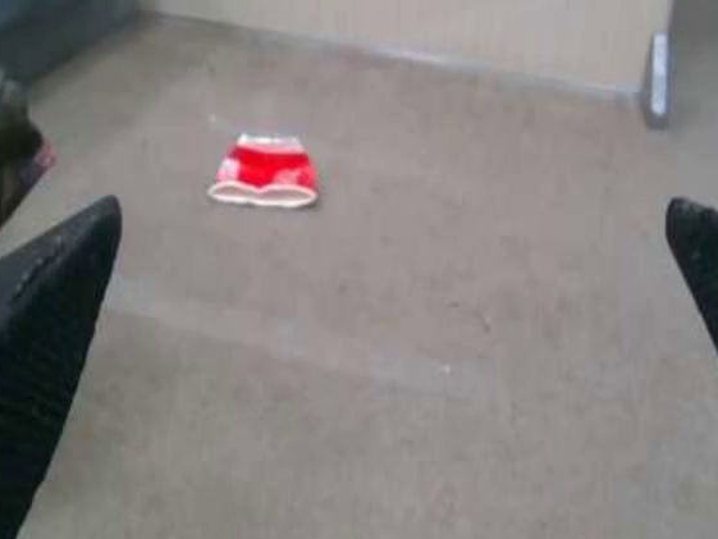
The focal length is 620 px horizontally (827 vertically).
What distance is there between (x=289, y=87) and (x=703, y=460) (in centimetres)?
92.5

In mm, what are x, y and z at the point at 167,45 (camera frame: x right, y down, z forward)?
(-462, -404, 1463)

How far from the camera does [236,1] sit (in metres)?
1.560

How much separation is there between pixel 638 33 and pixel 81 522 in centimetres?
129.7

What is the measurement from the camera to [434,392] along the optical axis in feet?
2.302

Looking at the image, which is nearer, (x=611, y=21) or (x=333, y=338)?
(x=333, y=338)

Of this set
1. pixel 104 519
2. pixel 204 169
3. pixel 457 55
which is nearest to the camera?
pixel 104 519

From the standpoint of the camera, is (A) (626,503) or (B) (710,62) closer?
(A) (626,503)

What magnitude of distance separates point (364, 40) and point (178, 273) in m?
0.852

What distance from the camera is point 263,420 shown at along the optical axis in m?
0.656

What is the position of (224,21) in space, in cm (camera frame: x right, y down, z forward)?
(-35.1, -48.6, 158.8)

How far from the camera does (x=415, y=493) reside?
60.5cm

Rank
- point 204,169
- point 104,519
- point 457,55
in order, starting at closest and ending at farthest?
point 104,519 → point 204,169 → point 457,55

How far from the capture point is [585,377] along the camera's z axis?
0.734m

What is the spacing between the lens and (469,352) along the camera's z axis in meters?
0.750

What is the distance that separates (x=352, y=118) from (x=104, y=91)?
50.9 cm

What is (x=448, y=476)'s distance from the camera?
0.619 metres

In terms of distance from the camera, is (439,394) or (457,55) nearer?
(439,394)

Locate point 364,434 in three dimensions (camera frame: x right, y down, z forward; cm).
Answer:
(0.5, 12.6, 65.3)

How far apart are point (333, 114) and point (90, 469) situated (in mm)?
754

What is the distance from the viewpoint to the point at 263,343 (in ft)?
2.430

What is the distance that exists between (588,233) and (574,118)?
383 mm

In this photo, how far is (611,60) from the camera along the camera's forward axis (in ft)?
4.589
